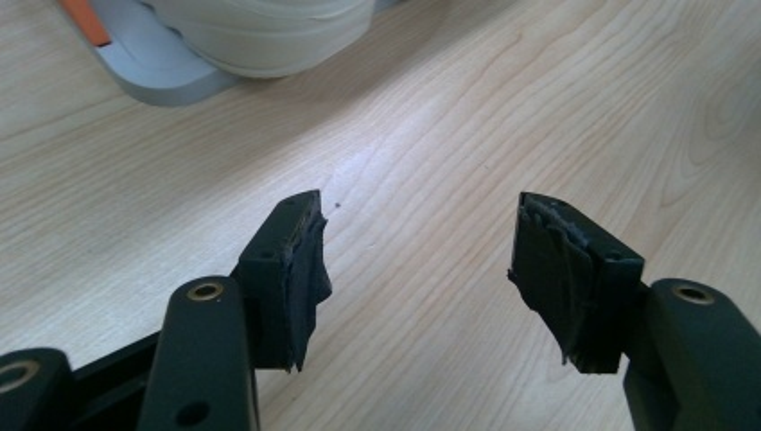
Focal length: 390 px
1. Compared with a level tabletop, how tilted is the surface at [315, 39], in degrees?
89
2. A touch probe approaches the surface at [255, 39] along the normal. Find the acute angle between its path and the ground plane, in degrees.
6
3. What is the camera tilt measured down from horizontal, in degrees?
65
